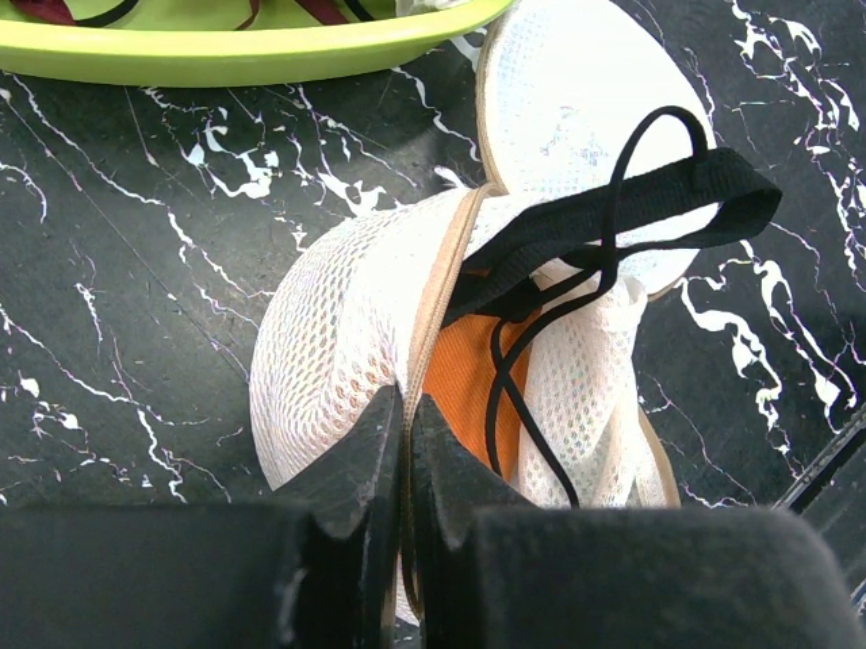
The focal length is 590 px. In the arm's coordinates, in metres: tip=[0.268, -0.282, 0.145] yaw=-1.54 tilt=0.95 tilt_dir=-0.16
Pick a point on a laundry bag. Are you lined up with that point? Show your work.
Laundry bag: at (398, 290)
Going straight down, the gripper lands at: (341, 384)
Offset right in the picture ≈ -0.003 m
Offset up in the picture ≈ 0.029 m
Picture right, in the arm's axes = (cos(yaw), sin(yaw)) = (cos(-1.54), sin(-1.54)) = (0.031, -1.000)
Picture up, in the arm's axes = (-sin(yaw), cos(yaw)) = (1.000, 0.031)
Move = offset right · picture right + offset up · picture up = -0.003 · (0.031, -1.000) + 0.029 · (1.000, 0.031) = (0.029, 0.004) m
Target = tip + move = (0.268, -0.282) + (0.029, 0.004) = (0.297, -0.278) m
Length of the move = √(0.029² + 0.004²) = 0.029 m
Lined up (within 0.02 m)? 0.029 ≥ 0.02, so no
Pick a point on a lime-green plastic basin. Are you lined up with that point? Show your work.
Lime-green plastic basin: at (172, 46)
Going straight down, the gripper lands at: (341, 384)
Offset right in the picture ≈ -0.067 m
Offset up in the picture ≈ 0.114 m
Picture right, in the arm's axes = (cos(yaw), sin(yaw)) = (cos(-1.54), sin(-1.54)) = (0.031, -1.000)
Picture up, in the arm's axes = (-sin(yaw), cos(yaw)) = (1.000, 0.031)
Move = offset right · picture right + offset up · picture up = -0.067 · (0.031, -1.000) + 0.114 · (1.000, 0.031) = (0.112, 0.071) m
Target = tip + move = (0.268, -0.282) + (0.112, 0.071) = (0.380, -0.211) m
Length of the move = √(0.112² + 0.071²) = 0.133 m
Lined up (within 0.02 m)? 0.133 ≥ 0.02, so no
